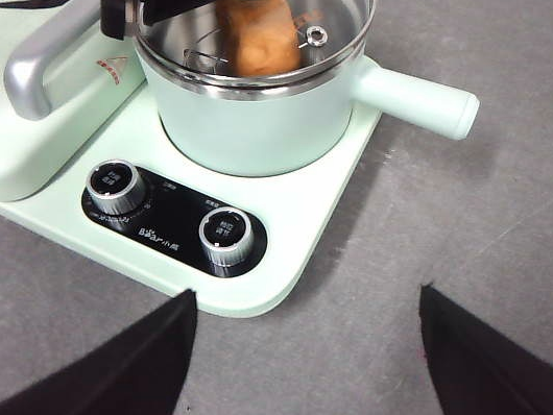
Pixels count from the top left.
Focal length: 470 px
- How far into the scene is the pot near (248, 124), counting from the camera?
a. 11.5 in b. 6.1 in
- a. 11.5 in
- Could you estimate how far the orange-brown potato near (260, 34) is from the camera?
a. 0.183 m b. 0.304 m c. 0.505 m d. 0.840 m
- b. 0.304 m
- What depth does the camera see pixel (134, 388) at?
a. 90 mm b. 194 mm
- a. 90 mm
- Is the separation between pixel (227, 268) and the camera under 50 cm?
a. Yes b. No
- a. Yes
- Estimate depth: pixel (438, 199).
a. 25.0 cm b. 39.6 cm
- b. 39.6 cm
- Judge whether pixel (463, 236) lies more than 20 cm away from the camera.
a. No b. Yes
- b. Yes
